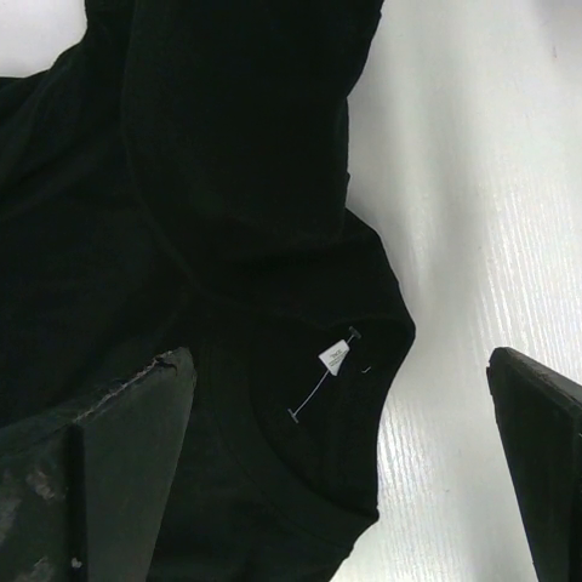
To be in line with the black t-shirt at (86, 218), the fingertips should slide 0.12 m to the left.
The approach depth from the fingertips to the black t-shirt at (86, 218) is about 0.10 m.
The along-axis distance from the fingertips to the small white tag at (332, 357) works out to 0.06 m.
